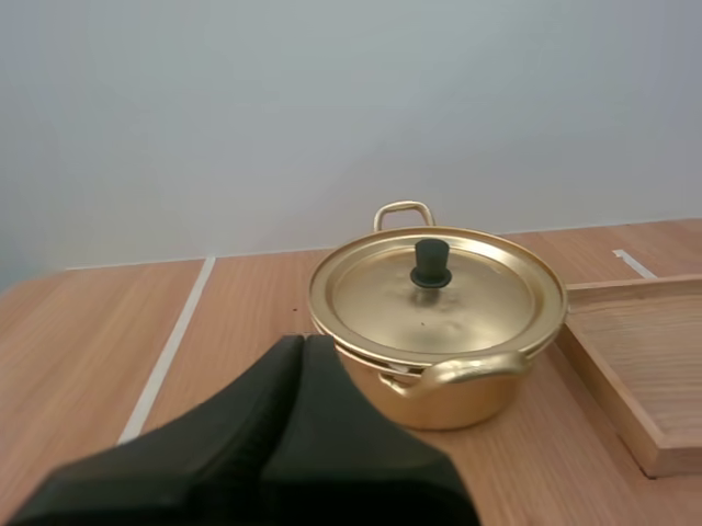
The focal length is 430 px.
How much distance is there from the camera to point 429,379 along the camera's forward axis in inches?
7.89

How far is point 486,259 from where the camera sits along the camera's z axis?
32.5 centimetres

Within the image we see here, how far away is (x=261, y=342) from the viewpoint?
357 millimetres

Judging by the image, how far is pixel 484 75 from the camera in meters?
0.418

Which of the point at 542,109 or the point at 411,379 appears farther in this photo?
the point at 542,109

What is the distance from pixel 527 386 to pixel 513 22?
32.9 centimetres

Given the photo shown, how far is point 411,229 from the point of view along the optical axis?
0.358 metres

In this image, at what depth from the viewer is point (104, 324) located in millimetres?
390

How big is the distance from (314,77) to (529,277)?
0.899 feet

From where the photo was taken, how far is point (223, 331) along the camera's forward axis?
1.222 feet

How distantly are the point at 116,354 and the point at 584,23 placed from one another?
1.693 feet

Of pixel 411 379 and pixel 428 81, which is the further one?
pixel 428 81

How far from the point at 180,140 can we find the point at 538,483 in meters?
0.423

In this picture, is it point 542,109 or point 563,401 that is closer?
point 563,401

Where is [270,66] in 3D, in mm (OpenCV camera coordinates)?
(-84, -186, 403)

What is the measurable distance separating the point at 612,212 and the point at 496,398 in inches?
13.71

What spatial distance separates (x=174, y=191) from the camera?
458 mm

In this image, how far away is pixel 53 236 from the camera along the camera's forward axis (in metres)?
0.474

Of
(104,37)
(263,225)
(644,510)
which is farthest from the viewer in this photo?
(263,225)

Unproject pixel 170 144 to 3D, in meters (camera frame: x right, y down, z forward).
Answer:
(-0.192, -0.120, 0.433)

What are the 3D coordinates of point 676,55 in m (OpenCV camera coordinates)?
(0.313, -0.204, 0.417)

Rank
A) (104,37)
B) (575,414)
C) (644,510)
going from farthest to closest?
(104,37) → (575,414) → (644,510)
